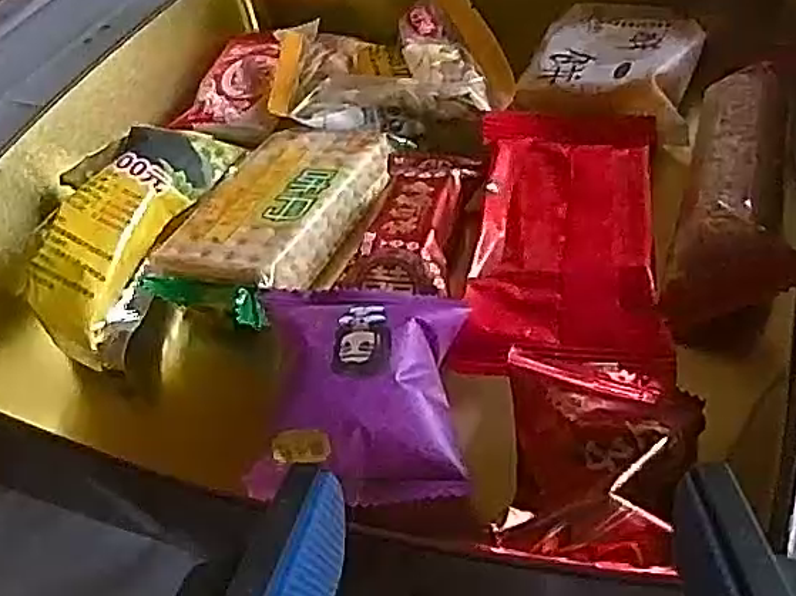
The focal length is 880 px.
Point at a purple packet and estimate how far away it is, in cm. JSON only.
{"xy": [368, 390], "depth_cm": 20.2}
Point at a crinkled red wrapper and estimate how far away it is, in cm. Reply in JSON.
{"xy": [598, 454], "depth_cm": 18.9}
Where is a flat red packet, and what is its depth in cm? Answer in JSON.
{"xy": [570, 212], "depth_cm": 27.7}
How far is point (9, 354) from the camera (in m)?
0.28
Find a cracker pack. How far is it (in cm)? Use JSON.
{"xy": [275, 205], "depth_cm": 28.9}
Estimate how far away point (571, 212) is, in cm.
27.7
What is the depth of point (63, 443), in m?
0.18
